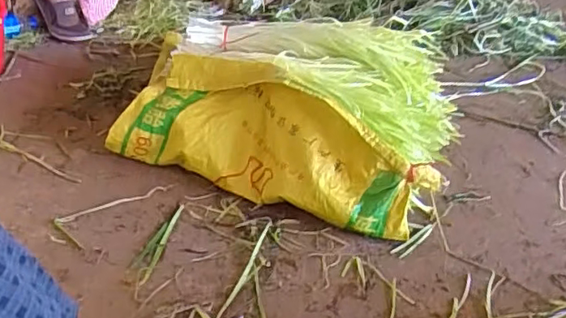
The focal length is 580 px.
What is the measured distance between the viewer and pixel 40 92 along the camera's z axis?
4.413 feet

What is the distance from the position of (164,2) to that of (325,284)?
1265 millimetres

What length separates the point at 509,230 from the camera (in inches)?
39.18

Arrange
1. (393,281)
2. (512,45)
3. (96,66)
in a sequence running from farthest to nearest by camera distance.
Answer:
(512,45) > (96,66) > (393,281)

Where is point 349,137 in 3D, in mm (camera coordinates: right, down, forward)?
(108, -35, 944)

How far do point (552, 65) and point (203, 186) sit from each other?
1.13m

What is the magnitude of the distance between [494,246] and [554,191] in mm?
242

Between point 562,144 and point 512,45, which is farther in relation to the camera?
point 512,45

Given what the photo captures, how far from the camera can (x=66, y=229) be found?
939 mm

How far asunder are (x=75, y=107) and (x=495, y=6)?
1229mm

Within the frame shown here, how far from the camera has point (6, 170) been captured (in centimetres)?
107.7

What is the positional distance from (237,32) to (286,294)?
66.9 cm

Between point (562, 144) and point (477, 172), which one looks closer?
point (477, 172)

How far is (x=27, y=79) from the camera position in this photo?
1394 mm

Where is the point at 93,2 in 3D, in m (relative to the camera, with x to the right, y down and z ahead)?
(-0.554, -0.457, 1.687)

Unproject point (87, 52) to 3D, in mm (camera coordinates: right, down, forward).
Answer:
(-531, -290, 1569)

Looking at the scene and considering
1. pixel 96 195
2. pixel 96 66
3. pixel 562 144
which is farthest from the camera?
pixel 96 66

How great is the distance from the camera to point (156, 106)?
1.06 metres

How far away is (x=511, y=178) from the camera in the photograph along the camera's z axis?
1.14m

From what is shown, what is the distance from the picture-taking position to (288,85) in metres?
0.99

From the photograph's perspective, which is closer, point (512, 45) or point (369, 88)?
point (369, 88)

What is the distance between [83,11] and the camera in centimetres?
171.8

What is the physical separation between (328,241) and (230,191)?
0.654 feet
